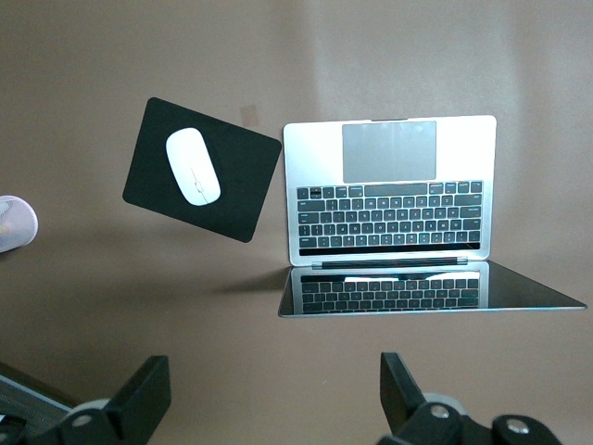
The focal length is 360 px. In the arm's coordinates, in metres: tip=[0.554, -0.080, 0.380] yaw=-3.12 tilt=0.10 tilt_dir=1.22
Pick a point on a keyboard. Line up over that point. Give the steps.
Keyboard: pixel (369, 218)
Spot straight below the gripper: (302, 221)
Gap right in the image ≈ 0.100 m
Gap up in the image ≈ 0.003 m
Image right, in the arm's axes = (cos(yaw), sin(yaw)) = (cos(-3.12), sin(-3.12)) = (-1.000, -0.022)
Image up, in the arm's axes = (-sin(yaw), cos(yaw)) = (0.022, -1.000)
Move = gap right * image right + gap up * image up = 0.100 * (-1.000, -0.022) + 0.003 * (0.022, -1.000) = (-0.100, -0.005) m
Target = tip + move = (0.554, -0.080) + (-0.100, -0.005) = (0.454, -0.085) m
Length of the move = sqrt((-0.100)^2 + (-0.005)^2) = 0.100 m
Lined up before moving (within 0.02 m)? 0.100 >= 0.02, so no
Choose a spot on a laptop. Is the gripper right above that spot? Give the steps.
Laptop: pixel (390, 197)
Spot straight below the gripper: (302, 221)
Gap right in the image ≈ 0.131 m
Gap up in the image ≈ 0.034 m
Image right, in the arm's axes = (cos(yaw), sin(yaw)) = (cos(-3.12), sin(-3.12)) = (-1.000, -0.022)
Image up, in the arm's axes = (-sin(yaw), cos(yaw)) = (0.022, -1.000)
Move = gap right * image right + gap up * image up = 0.131 * (-1.000, -0.022) + 0.034 * (0.022, -1.000) = (-0.130, -0.037) m
Target = tip + move = (0.554, -0.080) + (-0.130, -0.037) = (0.424, -0.117) m
Length of the move = sqrt((-0.130)^2 + (-0.037)^2) = 0.135 m
Lined up (within 0.02 m)? 0.135 >= 0.02, so no
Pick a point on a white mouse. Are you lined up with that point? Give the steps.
White mouse: pixel (192, 167)
Spot straight below the gripper: (302, 221)
Gap right in the image ≈ -0.155 m
Gap up in the image ≈ 0.083 m
Image right, in the arm's axes = (cos(yaw), sin(yaw)) = (cos(-3.12), sin(-3.12)) = (-1.000, -0.022)
Image up, in the arm's axes = (-sin(yaw), cos(yaw)) = (0.022, -1.000)
Move = gap right * image right + gap up * image up = -0.155 * (-1.000, -0.022) + 0.083 * (0.022, -1.000) = (0.157, -0.080) m
Target = tip + move = (0.554, -0.080) + (0.157, -0.080) = (0.711, -0.160) m
Length of the move = sqrt(0.157^2 + (-0.080)^2) = 0.176 m
Lined up (within 0.02 m)? 0.176 >= 0.02, so no
